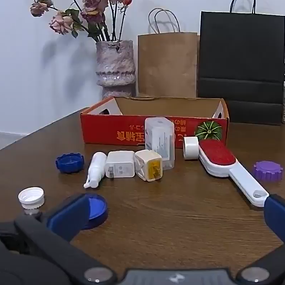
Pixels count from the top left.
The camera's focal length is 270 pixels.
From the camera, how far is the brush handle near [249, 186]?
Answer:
36 centimetres
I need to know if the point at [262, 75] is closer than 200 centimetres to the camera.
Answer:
yes
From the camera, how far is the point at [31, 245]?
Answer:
7 centimetres
